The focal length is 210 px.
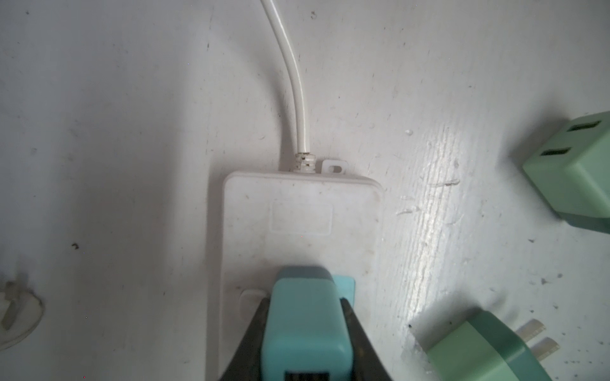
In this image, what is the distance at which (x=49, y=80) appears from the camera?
13.0cm

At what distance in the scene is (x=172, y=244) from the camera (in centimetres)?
13.6

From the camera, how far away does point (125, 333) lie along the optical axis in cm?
14.2

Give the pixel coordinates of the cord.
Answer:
(290, 65)

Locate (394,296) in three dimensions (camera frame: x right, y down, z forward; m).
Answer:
(0.057, 0.065, 0.134)

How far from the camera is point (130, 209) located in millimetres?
135

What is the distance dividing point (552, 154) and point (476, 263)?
0.067m

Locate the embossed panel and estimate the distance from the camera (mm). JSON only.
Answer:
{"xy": [301, 217], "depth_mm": 101}

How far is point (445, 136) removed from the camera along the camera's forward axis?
0.124 m

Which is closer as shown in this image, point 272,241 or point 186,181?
point 272,241

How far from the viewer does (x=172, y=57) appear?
12.6 cm

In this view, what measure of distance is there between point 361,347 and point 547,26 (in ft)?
0.597

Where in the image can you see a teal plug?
(307, 307)

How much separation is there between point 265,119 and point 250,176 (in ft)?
0.135

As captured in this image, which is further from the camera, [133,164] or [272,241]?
[133,164]

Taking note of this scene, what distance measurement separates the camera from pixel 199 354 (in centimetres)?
14.2

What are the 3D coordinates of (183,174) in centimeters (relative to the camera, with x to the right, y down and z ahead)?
(-7.4, -0.6, 13.2)

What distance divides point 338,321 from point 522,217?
0.135 m

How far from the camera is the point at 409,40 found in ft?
0.396
